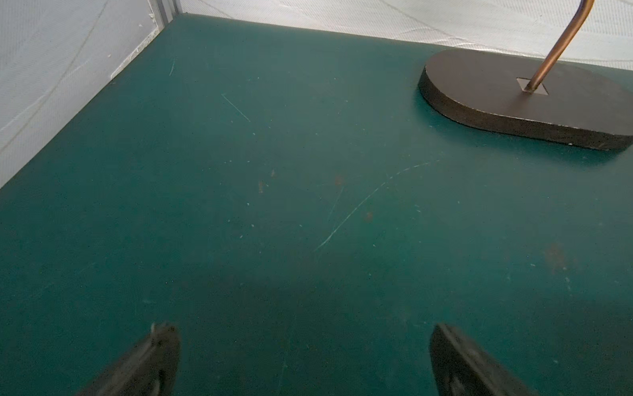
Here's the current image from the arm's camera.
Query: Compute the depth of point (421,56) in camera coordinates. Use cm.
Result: That's 33.8 cm.
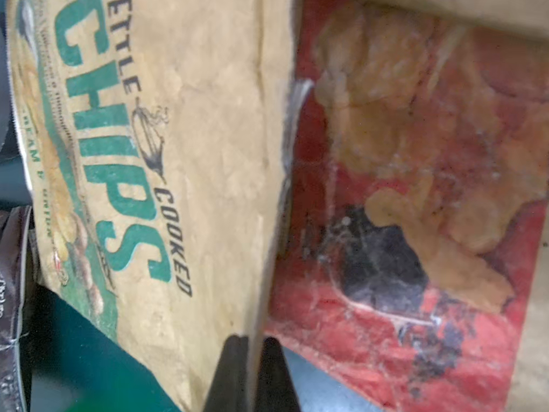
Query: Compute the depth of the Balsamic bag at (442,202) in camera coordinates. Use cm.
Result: That's 11.4 cm.
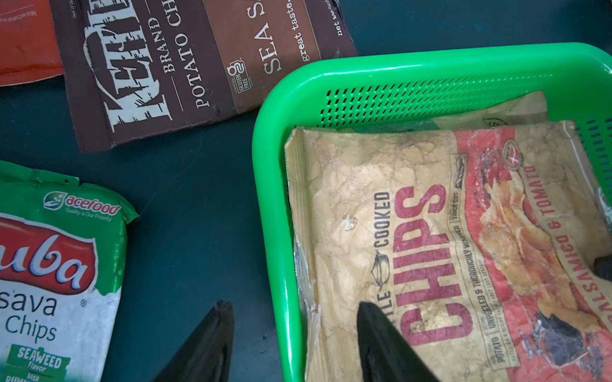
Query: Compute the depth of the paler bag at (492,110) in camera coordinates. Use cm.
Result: That's 27.0 cm.
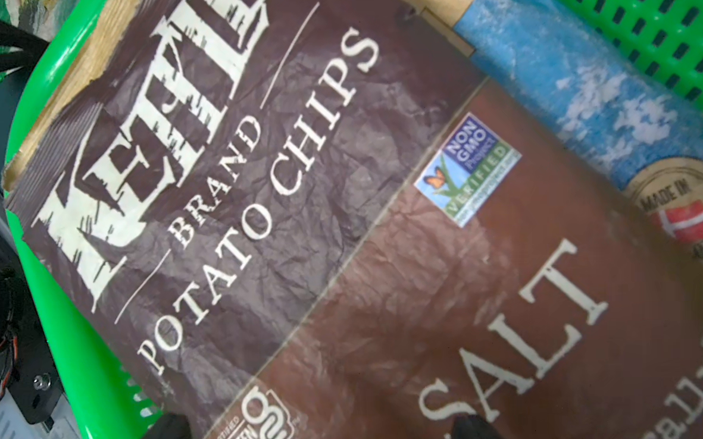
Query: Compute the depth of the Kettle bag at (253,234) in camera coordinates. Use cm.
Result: That's 13.6 cm.
